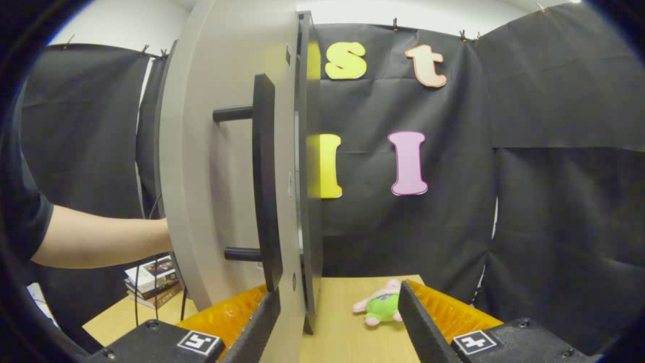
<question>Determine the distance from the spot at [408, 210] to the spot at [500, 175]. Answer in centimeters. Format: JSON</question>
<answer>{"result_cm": 49.4}</answer>
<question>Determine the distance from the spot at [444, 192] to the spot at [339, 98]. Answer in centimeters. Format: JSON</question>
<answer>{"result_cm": 68.0}</answer>
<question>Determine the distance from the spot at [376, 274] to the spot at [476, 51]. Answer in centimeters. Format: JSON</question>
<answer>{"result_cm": 143.9}</answer>
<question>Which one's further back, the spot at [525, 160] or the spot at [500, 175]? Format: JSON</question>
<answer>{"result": "spot at [500, 175]"}</answer>
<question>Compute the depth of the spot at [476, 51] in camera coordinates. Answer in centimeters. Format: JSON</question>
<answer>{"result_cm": 84.0}</answer>
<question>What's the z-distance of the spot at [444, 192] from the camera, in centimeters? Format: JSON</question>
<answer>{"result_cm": 92.2}</answer>
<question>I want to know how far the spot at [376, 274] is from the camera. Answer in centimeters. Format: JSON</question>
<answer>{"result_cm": 98.8}</answer>
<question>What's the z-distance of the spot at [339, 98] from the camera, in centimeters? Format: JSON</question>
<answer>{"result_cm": 100.9}</answer>
